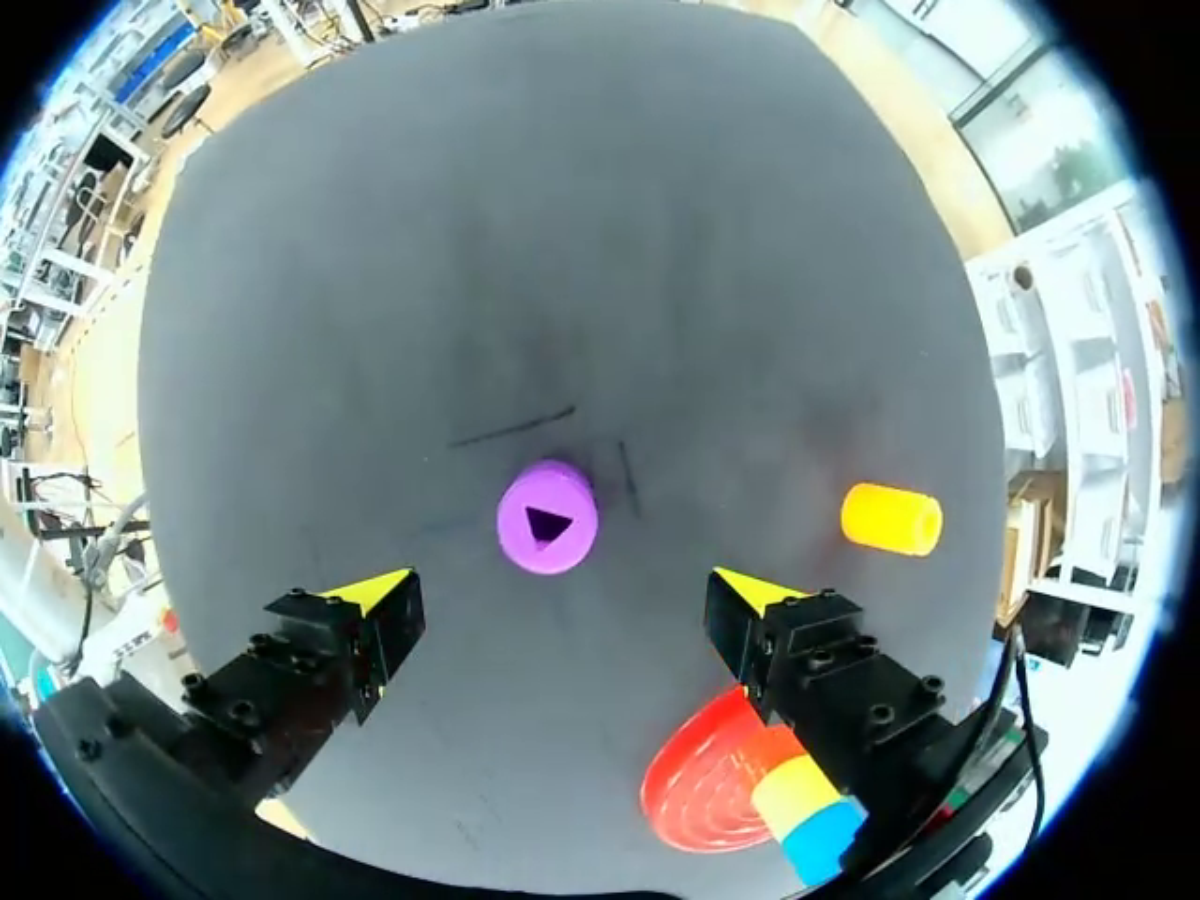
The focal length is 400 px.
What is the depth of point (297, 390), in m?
0.164
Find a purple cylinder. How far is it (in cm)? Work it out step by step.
Position in the image: (548, 520)
Edges: (503, 495), (594, 540)
Size in pixels = sqrt((594 - 503)^2 + (540 - 495)^2) = 102 px
Real size: about 3.0 cm
Depth = focal length * real size / size in pixels = 400 * 3.0 / 102 = 11.8 cm
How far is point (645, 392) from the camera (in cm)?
16.9
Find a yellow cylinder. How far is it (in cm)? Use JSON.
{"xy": [893, 520], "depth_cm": 13.7}
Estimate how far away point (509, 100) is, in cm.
17.0
